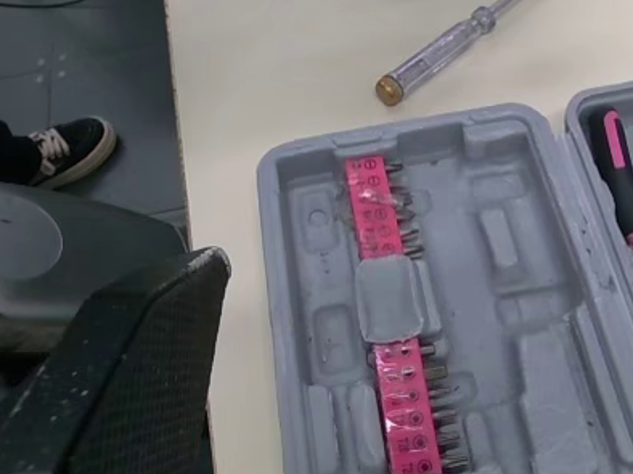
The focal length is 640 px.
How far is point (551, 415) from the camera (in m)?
0.210
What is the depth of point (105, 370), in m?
0.063
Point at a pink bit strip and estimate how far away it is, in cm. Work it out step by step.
Position in the image: (400, 370)
Endpoints: (382, 416), (429, 409)
Span in the image = √((429 - 382)² + (416 - 409)²) = 48 px
True span ≈ 1.6 cm
Depth = focal length · true span / span in the image = 640 · 1.6 / 48 = 21.3 cm
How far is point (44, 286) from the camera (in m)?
0.344
